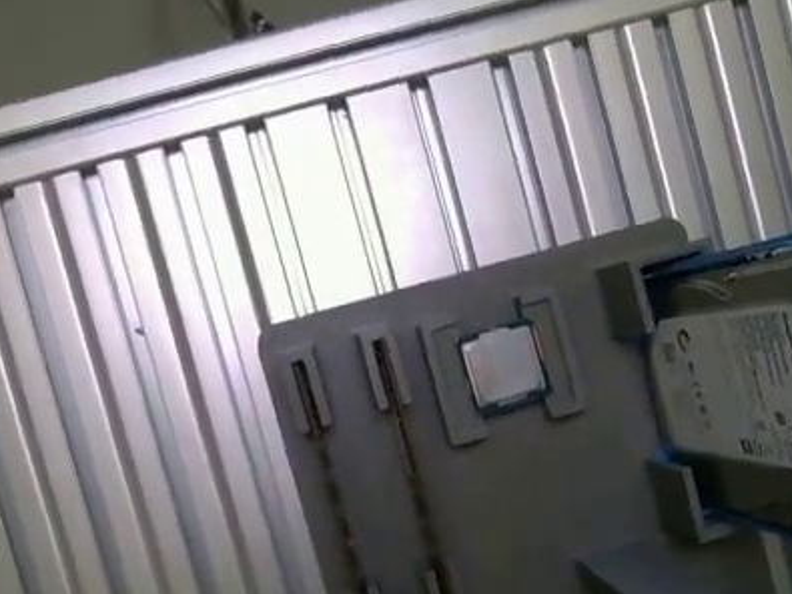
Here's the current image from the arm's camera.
<question>To set a sponge in the opposite half of the image from the grey parts fixture, should the robot put it in the left or right half?</question>
<answer>left</answer>
<question>Which side edge, right or left, would the grey parts fixture leave the frame through if it took the shortest horizontal path out?</question>
<answer>right</answer>
